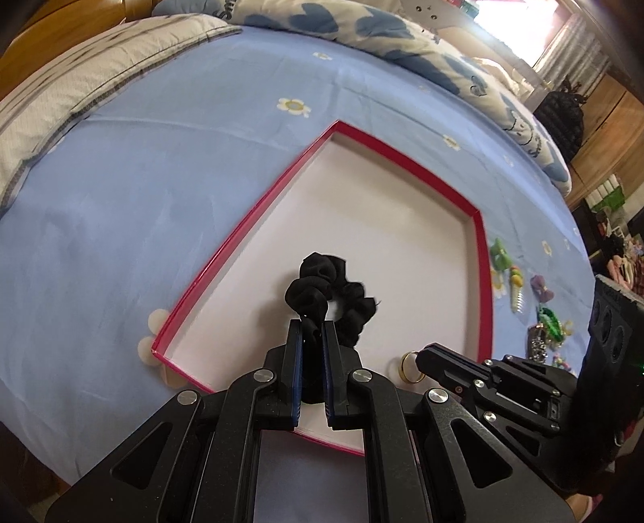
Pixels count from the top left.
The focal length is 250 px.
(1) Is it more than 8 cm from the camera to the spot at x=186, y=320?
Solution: yes
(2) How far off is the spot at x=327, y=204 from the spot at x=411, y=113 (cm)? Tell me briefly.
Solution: Roughly 35.6 cm in a straight line.
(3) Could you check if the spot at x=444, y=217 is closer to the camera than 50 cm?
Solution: yes
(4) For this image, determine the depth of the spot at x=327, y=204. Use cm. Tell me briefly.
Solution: Roughly 21.2 cm.
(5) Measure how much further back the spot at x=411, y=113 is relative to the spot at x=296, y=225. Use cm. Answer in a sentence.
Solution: The spot at x=411, y=113 is 20.1 cm farther back.
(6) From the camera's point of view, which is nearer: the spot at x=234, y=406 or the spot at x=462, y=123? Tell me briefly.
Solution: The spot at x=234, y=406.
